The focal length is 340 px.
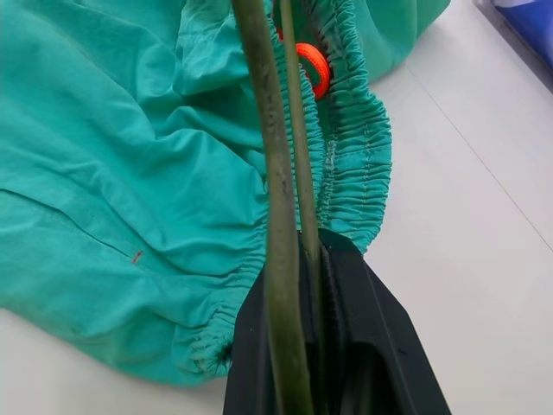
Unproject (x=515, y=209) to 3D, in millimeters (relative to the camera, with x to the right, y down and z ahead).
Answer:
(186, 1, 261)

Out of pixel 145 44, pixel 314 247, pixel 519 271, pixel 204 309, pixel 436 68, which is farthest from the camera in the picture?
pixel 436 68

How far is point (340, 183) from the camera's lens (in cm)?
12.3

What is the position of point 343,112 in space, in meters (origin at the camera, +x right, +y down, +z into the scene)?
(0.026, -0.036, 0.127)

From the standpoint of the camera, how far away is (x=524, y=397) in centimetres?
18.4

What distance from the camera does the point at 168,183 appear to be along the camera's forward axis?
138 mm

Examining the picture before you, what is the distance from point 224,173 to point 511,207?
238 millimetres

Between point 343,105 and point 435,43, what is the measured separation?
0.279 meters

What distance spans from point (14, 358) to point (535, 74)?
0.533 m

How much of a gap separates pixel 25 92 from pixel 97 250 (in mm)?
76

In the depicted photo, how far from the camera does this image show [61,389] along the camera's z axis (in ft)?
0.365

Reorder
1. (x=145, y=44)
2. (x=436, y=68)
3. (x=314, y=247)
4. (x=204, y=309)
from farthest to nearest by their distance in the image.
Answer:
(x=436, y=68)
(x=145, y=44)
(x=204, y=309)
(x=314, y=247)

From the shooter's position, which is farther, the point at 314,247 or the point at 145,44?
the point at 145,44

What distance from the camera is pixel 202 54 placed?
0.150m

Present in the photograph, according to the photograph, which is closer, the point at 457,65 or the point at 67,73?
the point at 67,73

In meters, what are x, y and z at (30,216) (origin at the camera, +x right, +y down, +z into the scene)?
(-0.085, 0.003, 0.117)

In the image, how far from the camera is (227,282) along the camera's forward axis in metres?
0.119

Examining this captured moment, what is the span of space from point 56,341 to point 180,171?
7.5 centimetres

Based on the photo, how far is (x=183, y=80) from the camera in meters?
0.153

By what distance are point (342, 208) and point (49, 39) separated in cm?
14.0

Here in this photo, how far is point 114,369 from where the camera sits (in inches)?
4.46

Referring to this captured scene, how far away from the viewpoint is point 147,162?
13.9cm

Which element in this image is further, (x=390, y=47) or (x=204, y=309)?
(x=390, y=47)
